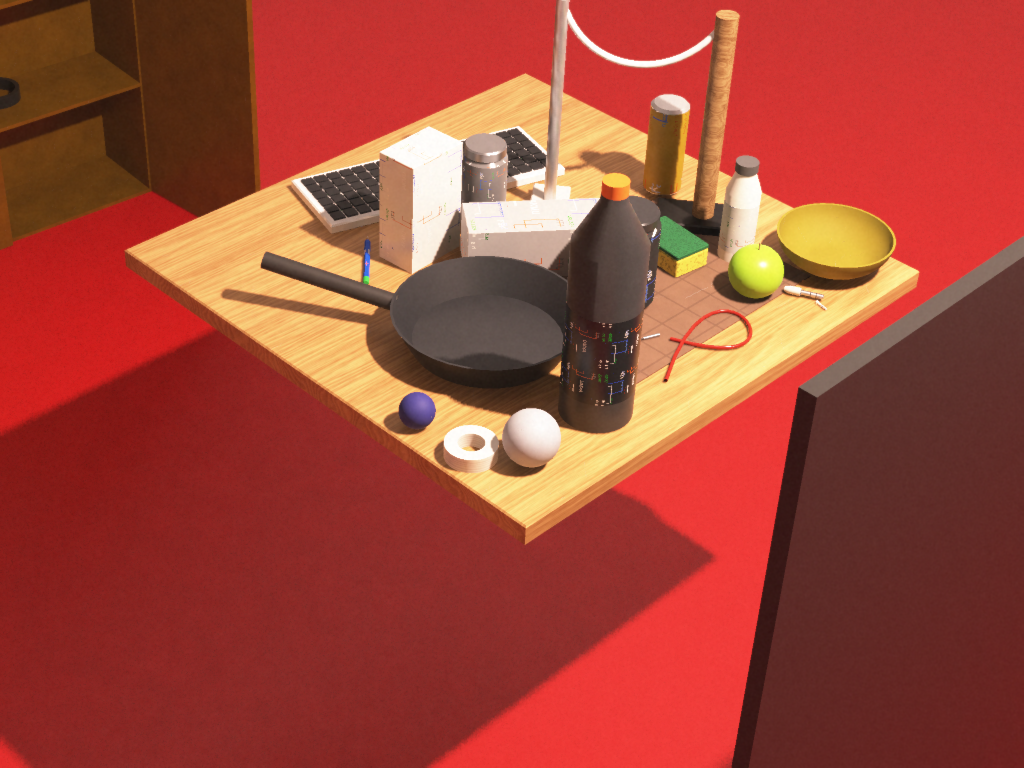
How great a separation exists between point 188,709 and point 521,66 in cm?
219.6

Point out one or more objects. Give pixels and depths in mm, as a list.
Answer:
- ball (417,410): 2052 mm
- pencil (366,261): 2337 mm

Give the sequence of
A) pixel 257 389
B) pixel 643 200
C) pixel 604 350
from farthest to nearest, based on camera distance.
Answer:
pixel 257 389, pixel 643 200, pixel 604 350

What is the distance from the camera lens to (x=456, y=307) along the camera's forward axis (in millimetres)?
2267

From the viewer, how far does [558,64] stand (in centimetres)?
233.2

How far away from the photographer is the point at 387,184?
2283 mm

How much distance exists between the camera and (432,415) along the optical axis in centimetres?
206.3

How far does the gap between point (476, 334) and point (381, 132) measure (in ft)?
6.704

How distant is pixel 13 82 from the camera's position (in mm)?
3703

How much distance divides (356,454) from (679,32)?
73.81 inches

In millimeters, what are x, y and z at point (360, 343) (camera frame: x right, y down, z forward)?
(-184, -49, 2208)

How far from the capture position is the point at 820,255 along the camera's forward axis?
2.398m

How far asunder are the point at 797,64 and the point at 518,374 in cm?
264.7

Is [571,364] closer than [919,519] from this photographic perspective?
No

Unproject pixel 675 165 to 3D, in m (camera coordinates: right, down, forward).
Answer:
(0.223, -0.298, 2.477)

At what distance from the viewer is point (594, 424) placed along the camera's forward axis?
2.079 meters

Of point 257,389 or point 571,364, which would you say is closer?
point 571,364

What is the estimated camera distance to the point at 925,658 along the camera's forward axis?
2.083m
